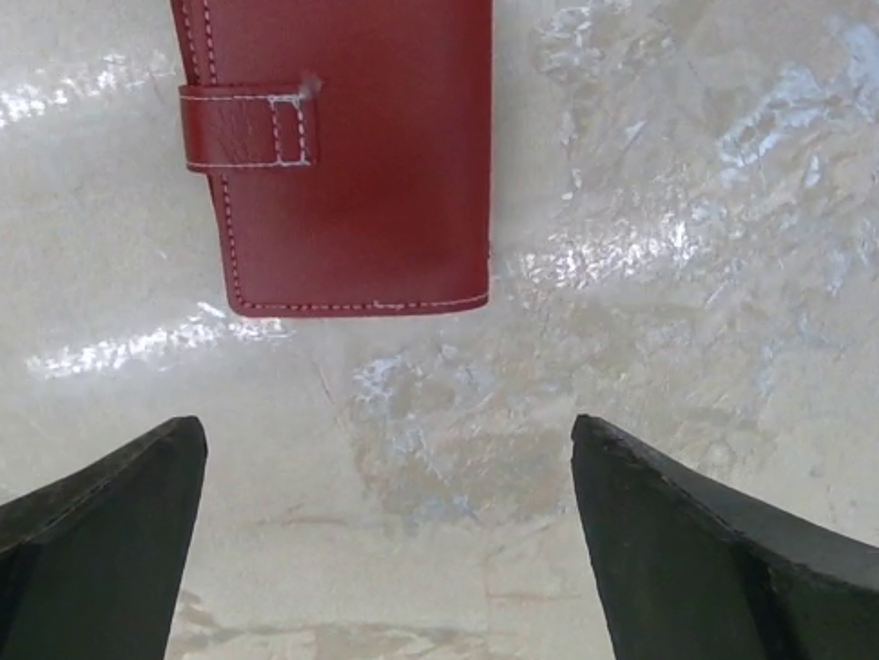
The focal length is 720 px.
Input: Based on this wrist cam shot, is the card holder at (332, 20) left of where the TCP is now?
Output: yes
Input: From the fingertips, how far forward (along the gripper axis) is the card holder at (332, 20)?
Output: 8.2 cm
